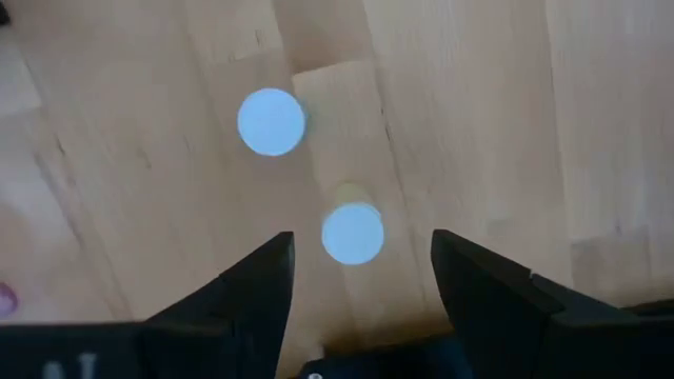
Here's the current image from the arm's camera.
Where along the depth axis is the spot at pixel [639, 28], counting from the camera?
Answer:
17.9cm.
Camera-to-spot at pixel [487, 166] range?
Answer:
19.7cm.
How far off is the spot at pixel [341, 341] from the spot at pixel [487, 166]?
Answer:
14.5cm.
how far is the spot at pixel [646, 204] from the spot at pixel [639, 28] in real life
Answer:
10.0cm.
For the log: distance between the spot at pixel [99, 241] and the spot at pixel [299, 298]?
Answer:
13.1cm.
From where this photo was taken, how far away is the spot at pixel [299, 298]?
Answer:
21.8cm.
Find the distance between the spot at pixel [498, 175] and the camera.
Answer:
19.8cm.
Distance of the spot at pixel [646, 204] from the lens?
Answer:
20.1cm.
